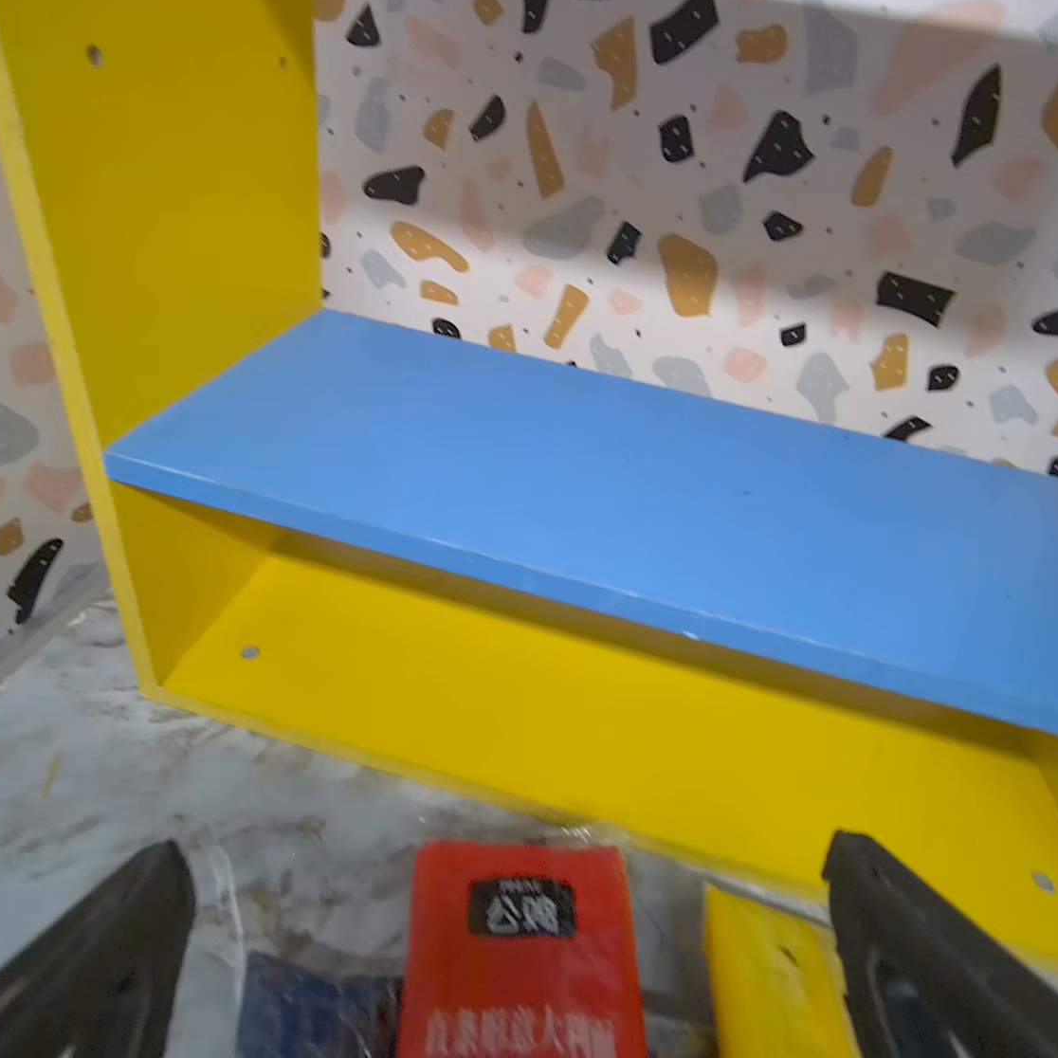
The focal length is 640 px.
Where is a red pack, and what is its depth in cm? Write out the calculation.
Position in the image: (519, 945)
Edge pixels: (409, 949), (636, 949)
Size in the image = 636 - 409 = 227 px
True size ~ 8.6 cm
Depth = focal length * true size / size in the image = 640 * 8.6 / 227 = 24.2 cm
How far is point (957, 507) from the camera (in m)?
0.326
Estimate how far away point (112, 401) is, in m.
0.261
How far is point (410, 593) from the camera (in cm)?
41.5
